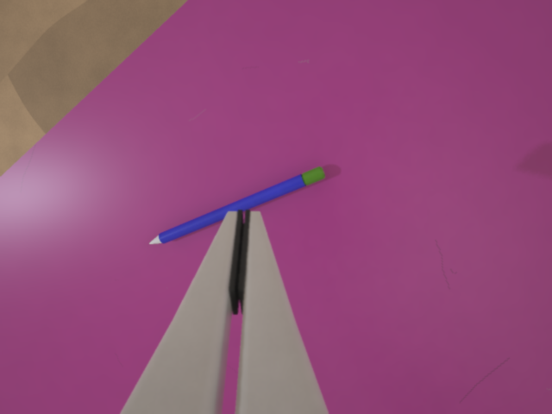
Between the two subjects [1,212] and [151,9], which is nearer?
[151,9]

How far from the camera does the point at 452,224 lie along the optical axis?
0.177 m

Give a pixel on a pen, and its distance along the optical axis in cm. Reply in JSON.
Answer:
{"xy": [241, 203], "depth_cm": 19.0}

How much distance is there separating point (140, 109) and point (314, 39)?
0.110m

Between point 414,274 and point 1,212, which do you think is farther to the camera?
point 1,212

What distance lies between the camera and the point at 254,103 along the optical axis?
185mm

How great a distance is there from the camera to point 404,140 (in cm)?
17.3

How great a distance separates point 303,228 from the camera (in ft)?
0.636

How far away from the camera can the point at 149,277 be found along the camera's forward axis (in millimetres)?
222

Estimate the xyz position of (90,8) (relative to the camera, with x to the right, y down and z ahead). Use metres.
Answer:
(-0.109, -0.117, 0.192)

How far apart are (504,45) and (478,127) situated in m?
0.039

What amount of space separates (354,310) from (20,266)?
0.241 m

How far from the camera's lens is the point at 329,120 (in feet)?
0.585

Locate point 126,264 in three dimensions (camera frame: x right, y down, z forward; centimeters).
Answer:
(-10.2, 3.9, 22.3)

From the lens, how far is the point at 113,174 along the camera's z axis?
0.211m

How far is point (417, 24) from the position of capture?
161 mm

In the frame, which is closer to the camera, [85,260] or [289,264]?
[289,264]

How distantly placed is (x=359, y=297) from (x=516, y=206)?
0.315ft
